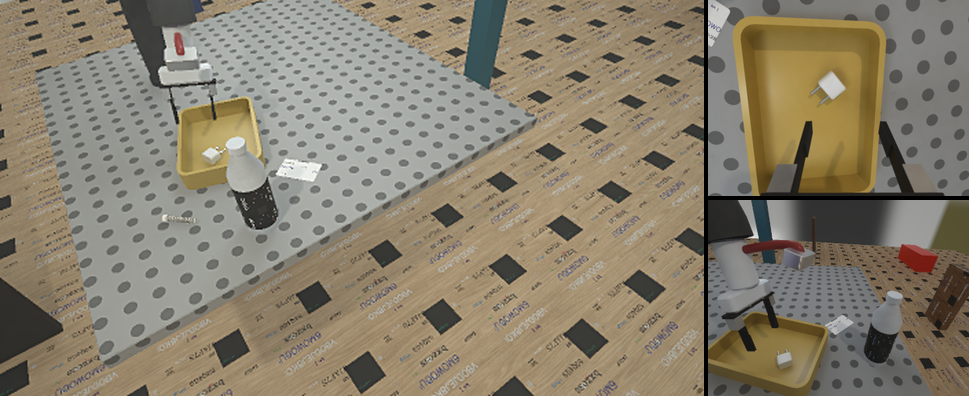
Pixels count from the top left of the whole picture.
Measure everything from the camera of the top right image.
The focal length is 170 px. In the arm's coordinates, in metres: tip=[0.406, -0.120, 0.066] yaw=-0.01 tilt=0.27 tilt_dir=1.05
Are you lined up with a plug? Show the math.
Plug: at (830, 86)
Spot straight below the gripper: (835, 104)
Error right in the picture ≈ -0.010 m
Error up in the picture ≈ 0.031 m
Picture right, in the arm's axes = (cos(yaw), sin(yaw)) = (cos(-0.01), sin(-0.01)) = (1.000, -0.010)
Picture up, in the arm's axes = (-sin(yaw), cos(yaw)) = (0.010, 1.000)
Move = error right × picture right + error up × picture up = -0.010 × (1.000, -0.010) + 0.031 × (0.010, 1.000) = (-0.010, 0.031) m
Goal = tip + move = (0.406, -0.120) + (-0.010, 0.031) = (0.396, -0.089) m
Distance to move = √((-0.010)² + 0.031²) = 0.033 m
Lined up (within 0.02 m)? 0.033 ≥ 0.02, so no
